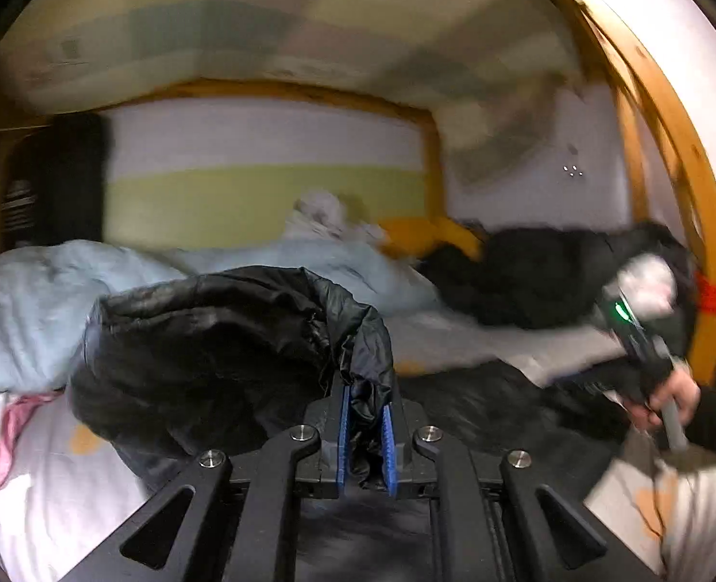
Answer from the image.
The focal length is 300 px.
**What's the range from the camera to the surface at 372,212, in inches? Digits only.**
51.2

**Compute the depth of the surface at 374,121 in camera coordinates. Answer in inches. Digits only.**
47.9

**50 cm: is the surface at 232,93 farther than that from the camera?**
Yes.

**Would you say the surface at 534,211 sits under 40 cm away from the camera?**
No.

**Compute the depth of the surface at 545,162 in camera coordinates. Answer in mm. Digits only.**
940

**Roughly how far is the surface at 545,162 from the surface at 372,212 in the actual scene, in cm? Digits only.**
79.9

